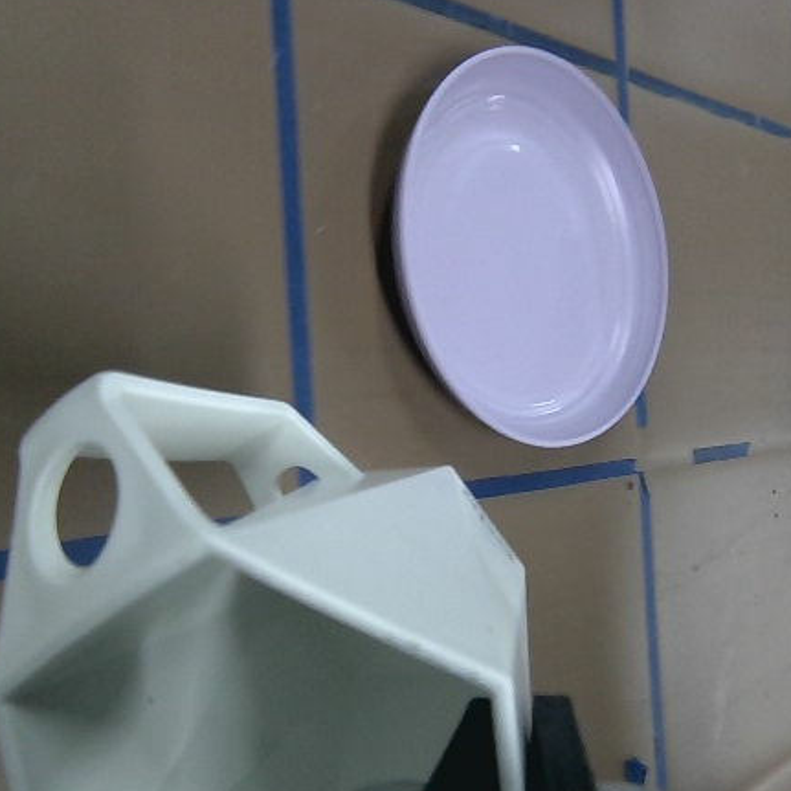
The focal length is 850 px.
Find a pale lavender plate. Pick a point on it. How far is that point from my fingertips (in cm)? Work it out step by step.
Where the fingertips would meet: at (516, 739), depth ≈ 16.0 cm
Pale lavender plate: at (529, 239), depth ≈ 44.8 cm
Forward = object depth - fingertip depth = 44.8 - 16.0 = 28.8 cm
Right of the fingertips ≈ 2.8 cm
Down from the fingertips ≈ -15.9 cm
Distance = √(forward² + right² + down²) = √(28.8² + 2.8² + (-15.9)²) = 33.0 cm
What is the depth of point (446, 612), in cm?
15.2
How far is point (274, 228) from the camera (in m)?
0.348
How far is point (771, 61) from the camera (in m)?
0.639
